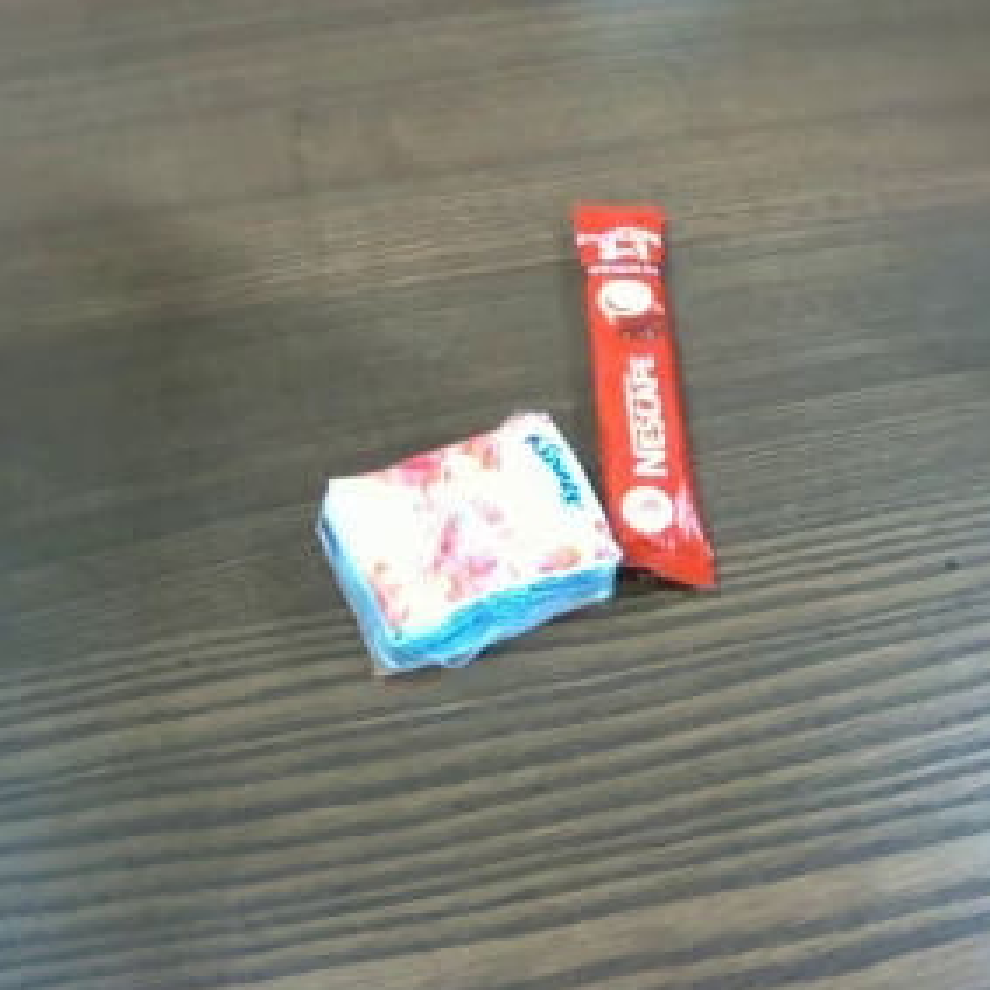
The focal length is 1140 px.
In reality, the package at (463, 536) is 7.1 centimeters wide.
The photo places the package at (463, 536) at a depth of 30.4 centimeters.
